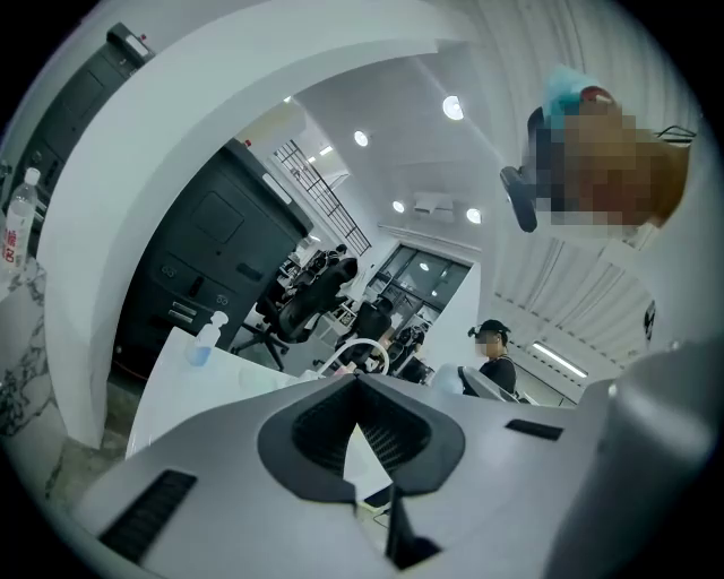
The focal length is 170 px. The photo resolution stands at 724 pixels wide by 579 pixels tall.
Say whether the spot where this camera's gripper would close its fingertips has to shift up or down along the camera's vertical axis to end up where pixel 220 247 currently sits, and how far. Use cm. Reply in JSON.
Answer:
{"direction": "up", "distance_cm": 20.0}

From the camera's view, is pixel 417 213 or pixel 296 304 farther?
pixel 417 213

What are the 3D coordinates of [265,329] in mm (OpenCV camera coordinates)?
(-845, 359, 1394)

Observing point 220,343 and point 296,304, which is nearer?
point 220,343

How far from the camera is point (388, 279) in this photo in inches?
258.10

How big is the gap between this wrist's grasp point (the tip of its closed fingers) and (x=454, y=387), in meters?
0.135

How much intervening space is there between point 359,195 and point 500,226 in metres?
5.702

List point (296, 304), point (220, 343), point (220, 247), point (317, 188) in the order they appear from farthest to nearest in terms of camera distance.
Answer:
point (317, 188), point (296, 304), point (220, 343), point (220, 247)

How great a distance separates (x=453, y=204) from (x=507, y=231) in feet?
12.045

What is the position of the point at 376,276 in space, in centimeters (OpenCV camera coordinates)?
(68.1, -55.0, 705.0)

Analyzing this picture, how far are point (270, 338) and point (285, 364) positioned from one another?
340mm

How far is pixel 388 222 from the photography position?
22.927 ft

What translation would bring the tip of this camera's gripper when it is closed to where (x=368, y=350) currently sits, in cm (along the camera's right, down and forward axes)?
(8.0, 57.7, 160.8)

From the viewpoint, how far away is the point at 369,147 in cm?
426.7

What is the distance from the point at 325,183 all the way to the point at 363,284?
17.654 ft

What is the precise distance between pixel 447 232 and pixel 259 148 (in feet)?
19.167

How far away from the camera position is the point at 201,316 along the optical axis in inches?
20.50

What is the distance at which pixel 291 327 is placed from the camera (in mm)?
1160

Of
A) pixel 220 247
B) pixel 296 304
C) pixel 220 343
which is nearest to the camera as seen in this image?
pixel 220 247

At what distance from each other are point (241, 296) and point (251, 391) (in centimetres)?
38.9

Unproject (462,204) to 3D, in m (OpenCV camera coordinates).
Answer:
(2.958, -2.481, 4.204)

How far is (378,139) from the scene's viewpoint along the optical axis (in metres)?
3.888

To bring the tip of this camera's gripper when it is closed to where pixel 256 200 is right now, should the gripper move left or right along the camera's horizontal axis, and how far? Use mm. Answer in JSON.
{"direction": "left", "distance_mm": 364}

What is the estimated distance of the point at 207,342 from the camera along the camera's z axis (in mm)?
316

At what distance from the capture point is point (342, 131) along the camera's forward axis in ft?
13.479

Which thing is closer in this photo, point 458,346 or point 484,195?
point 484,195

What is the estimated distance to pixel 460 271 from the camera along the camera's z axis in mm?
5072
